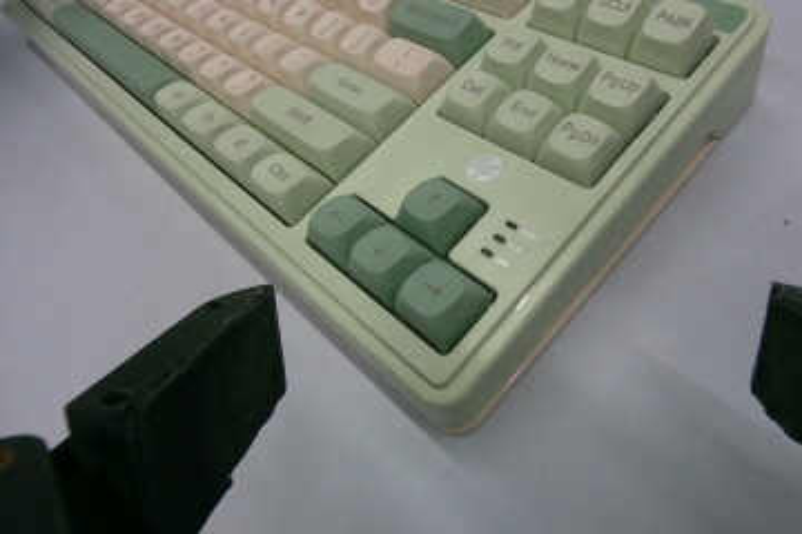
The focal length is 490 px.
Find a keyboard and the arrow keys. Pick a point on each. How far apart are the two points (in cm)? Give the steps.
Keyboard: at (580, 254), depth ≈ 12.0 cm
Arrow keys: at (404, 250), depth ≈ 12.1 cm
Offset across the image ≈ 4.4 cm
Depth offset = 12.1 - 12.0 = 0.1 cm
Straight-line distance = √(offset across the image² + depth offset²) = √(4.4² + 0.1²) = 4.4 cm
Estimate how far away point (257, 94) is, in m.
0.17
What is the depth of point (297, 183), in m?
0.14
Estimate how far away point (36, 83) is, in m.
0.26
